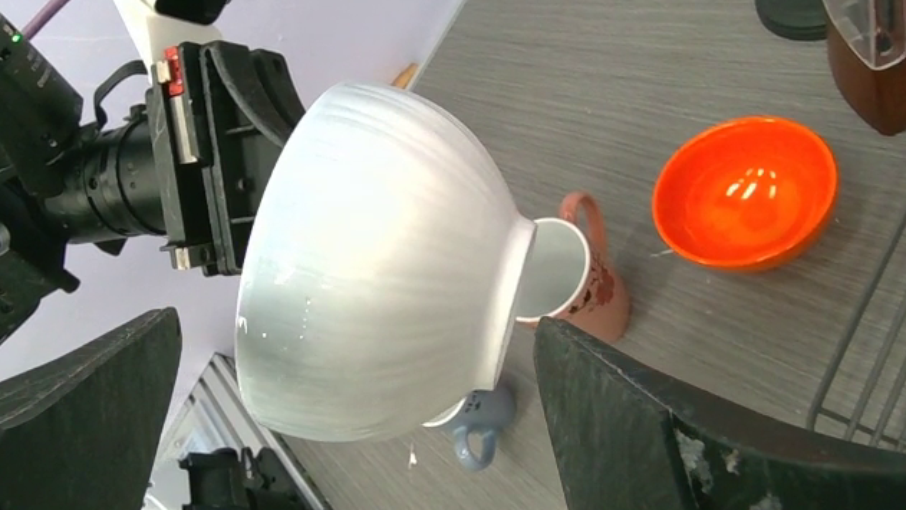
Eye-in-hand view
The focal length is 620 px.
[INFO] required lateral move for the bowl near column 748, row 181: right
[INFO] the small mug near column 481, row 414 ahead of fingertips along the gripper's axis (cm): 13.3
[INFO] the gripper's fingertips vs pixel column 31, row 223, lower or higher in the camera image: lower
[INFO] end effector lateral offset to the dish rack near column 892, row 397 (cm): right 30.7
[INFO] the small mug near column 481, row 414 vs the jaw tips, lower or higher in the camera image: lower
